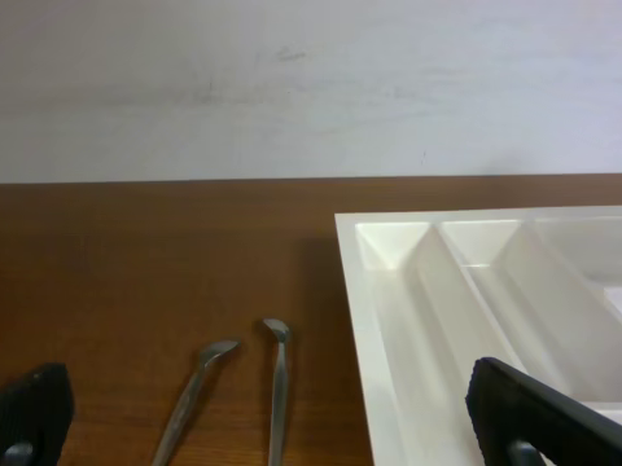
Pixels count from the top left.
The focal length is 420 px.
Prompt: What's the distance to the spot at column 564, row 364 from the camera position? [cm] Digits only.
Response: 31.9

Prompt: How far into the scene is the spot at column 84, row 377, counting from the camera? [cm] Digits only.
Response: 30.5

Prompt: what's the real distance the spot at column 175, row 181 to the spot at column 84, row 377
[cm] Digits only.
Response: 37.8

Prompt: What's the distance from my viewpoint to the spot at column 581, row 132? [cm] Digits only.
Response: 60.0

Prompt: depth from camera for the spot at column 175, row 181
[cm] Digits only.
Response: 63.0

